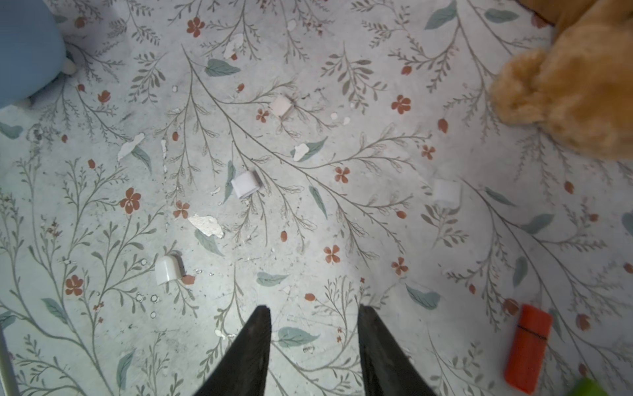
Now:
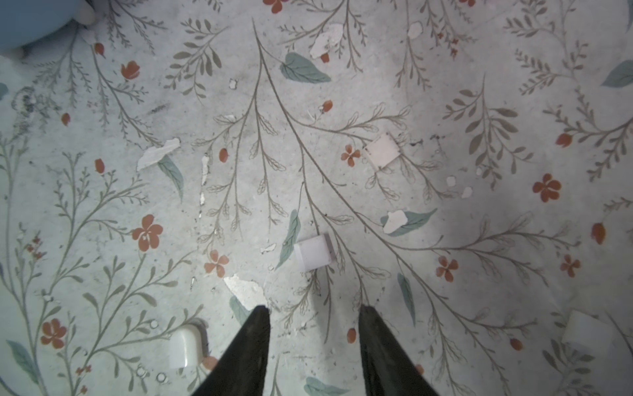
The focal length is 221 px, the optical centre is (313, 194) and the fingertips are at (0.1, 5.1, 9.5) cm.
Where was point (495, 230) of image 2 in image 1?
[370, 141]
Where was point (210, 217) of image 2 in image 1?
[172, 179]
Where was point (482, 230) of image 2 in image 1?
[362, 143]
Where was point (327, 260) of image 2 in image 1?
[254, 186]
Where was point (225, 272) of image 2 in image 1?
[188, 214]
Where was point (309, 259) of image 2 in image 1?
[242, 189]
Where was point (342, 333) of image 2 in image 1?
[277, 236]
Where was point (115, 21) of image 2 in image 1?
[89, 67]
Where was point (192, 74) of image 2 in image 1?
[146, 89]
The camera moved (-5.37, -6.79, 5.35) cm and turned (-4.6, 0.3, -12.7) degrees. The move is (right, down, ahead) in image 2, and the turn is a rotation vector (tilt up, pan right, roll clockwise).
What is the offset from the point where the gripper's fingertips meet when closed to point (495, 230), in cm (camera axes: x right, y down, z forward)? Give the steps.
In image 1: (370, 141)
Lens distortion: small
Corrected for the turn = (370, 141) rotated by (4.6, -0.3, 12.7) degrees = (382, 136)
Disparity in x = 382 - 495 = -113 px
Pixels from centre = 382 - 313 = 69 px
Depth = (focal length · move right - pixels from centre · move ahead) / disparity = (221 · (-5.37) - 69 · 5.35) / (-113) = (-1186.77 - 369.15) / (-113) = -1555.92 / (-113) = 13.8 cm
Right of the camera ≈ 11.3 cm
Down from the camera ≈ 2.1 cm
From the fingertips = (right, down, depth) - fingertips = (11.3, 2.1, 13.8) - (0.1, 5.1, 9.5) = (11.2, -3.0, 4.3) cm
Would the fingertips close on that exact spot? no
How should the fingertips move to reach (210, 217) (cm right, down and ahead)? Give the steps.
In image 1: (172, 179)
Lens distortion: small
Corrected for the turn = (172, 179) rotated by (4.6, -0.3, 12.7) degrees = (177, 130)
Disparity in y = 130 - 217 = -87 px
Pixels from centre = 130 - 194 = -64 px
Depth = (focal length · move down - pixels from centre · move ahead) / disparity = (221 · (-6.79) - (-64) · 5.35) / (-87) = (-1500.59 - (-342.4)) / (-87) = -1158.19 / (-87) = 13.3 cm
Right of the camera = (x - centre x) · depth / focal length = (210 - 313) · 13.3 / 221 = -6.2 cm
Down from the camera = (y - centre y) · depth / focal length = (217 - 194) · 13.3 / 221 = 1.4 cm
From the fingertips = (right, down, depth) - fingertips = (-6.2, 1.4, 13.3) - (0.1, 5.1, 9.5) = (-6.3, -3.7, 3.8) cm
Would the fingertips close on that exact spot? no
